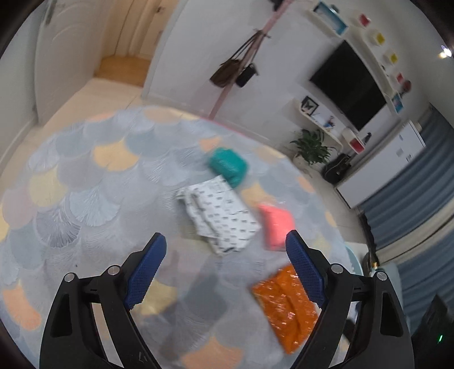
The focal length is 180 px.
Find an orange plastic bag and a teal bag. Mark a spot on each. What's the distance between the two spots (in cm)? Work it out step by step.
Orange plastic bag: pixel (290, 313), depth: about 15.4 cm
Teal bag: pixel (226, 162), depth: about 21.5 cm
Offset across the image: about 19.1 cm
Depth offset = 21.5 - 15.4 = 6.1 cm
Total distance = sqrt(offset across the image^2 + depth offset^2) = sqrt(19.1^2 + 6.1^2) = 20.1 cm
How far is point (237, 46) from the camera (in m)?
1.089
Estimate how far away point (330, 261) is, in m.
0.244
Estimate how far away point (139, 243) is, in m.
0.138
